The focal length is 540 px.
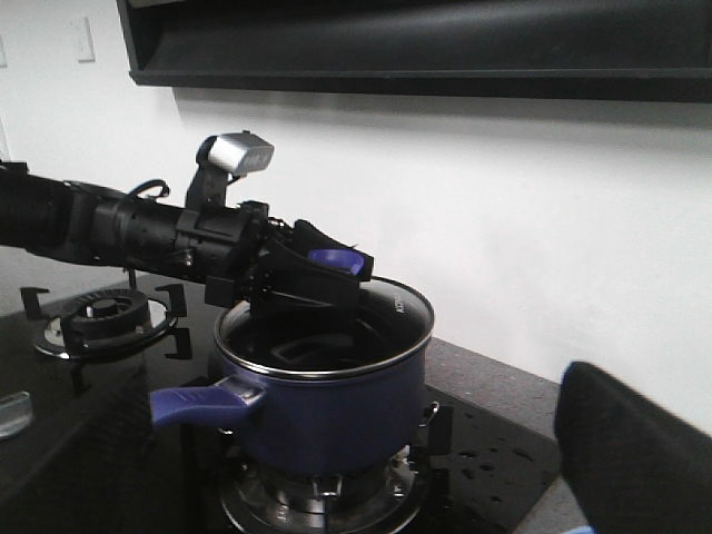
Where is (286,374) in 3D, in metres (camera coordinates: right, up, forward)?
(-0.048, -0.076, 0.351)

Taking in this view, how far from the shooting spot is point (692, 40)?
404mm

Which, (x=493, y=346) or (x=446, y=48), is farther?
(x=493, y=346)

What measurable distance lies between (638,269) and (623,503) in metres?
0.48

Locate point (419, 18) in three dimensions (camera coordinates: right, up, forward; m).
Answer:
(0.060, 0.240, 0.554)

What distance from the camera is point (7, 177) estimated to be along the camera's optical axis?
0.37 m

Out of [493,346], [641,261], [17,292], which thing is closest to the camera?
[641,261]

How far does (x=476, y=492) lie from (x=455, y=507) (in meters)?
0.03

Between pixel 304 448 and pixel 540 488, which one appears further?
pixel 540 488

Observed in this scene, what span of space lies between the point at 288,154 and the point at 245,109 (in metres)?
0.11

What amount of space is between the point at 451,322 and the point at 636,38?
1.223 ft

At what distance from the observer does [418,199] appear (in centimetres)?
66.5

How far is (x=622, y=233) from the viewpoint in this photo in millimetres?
515

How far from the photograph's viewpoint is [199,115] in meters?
0.94

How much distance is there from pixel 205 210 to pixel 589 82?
12.46 inches

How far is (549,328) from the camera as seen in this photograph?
59.4cm

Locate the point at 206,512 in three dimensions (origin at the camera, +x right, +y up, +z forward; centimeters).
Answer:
(-12.3, -20.4, 43.7)

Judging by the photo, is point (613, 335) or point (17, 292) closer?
point (613, 335)

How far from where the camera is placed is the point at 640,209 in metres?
0.50

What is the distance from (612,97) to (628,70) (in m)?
0.03

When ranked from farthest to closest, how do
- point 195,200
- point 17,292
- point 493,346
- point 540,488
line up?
point 17,292 > point 493,346 > point 540,488 > point 195,200

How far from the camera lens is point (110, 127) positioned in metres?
1.18

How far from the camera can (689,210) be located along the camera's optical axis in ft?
1.56
